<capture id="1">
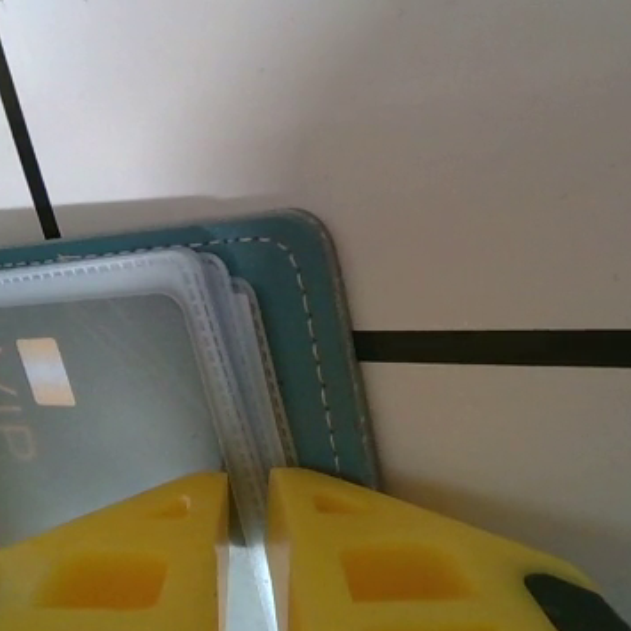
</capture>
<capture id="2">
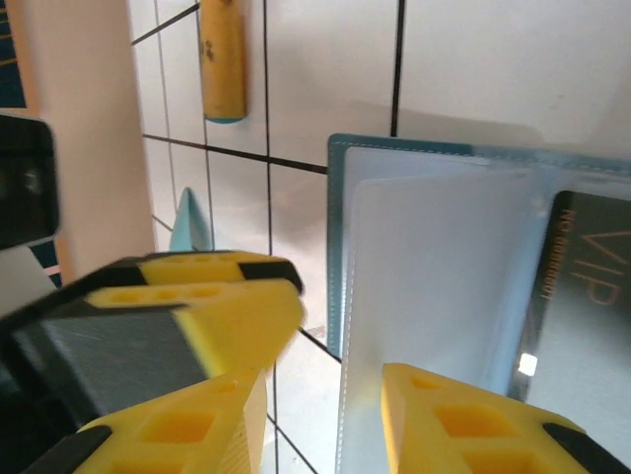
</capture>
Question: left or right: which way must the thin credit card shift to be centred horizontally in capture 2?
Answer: left

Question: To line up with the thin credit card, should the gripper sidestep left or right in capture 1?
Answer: left

